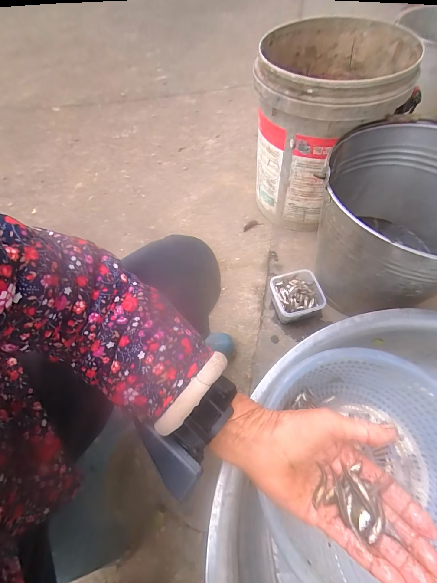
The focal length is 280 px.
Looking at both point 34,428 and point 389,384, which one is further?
point 389,384

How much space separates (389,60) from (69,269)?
807 millimetres

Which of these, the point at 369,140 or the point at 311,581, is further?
the point at 369,140

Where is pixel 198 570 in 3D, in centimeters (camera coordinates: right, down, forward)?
(-3.5, 48.5, 48.0)

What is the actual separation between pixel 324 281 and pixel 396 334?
18.4 cm

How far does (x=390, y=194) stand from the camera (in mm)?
616

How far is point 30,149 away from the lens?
1.296 metres

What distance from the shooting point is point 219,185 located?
0.966 metres

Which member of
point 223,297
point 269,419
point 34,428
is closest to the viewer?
point 269,419

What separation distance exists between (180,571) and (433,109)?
1.420m

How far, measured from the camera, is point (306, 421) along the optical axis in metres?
0.228

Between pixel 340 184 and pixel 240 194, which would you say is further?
pixel 240 194

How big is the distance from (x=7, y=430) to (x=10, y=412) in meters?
0.025

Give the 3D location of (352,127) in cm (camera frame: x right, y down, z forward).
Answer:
(25.5, -31.3, 52.6)

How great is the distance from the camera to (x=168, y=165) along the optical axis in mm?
1064

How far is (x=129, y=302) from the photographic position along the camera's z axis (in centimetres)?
24.1

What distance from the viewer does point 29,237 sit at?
192mm

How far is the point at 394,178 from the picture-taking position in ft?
1.941

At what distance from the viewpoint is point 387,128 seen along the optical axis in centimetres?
53.7

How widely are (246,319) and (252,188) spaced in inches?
18.10

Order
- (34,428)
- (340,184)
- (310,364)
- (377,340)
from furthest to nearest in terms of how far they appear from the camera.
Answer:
(340,184) > (377,340) > (310,364) > (34,428)

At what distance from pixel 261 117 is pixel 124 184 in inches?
24.55

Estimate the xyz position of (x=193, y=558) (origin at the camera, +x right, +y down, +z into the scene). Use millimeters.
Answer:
(-45, 473, 489)
